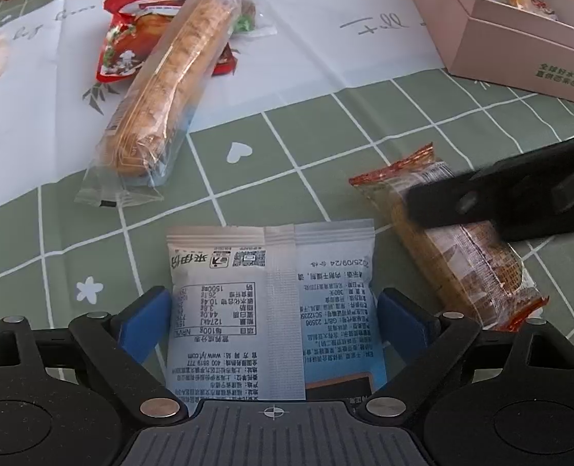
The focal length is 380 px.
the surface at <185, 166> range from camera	19.9 cm.
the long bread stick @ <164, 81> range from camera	18.7 cm.
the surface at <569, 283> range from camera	16.8 cm.
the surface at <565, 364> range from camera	6.8 cm.
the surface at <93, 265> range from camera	16.7 cm.
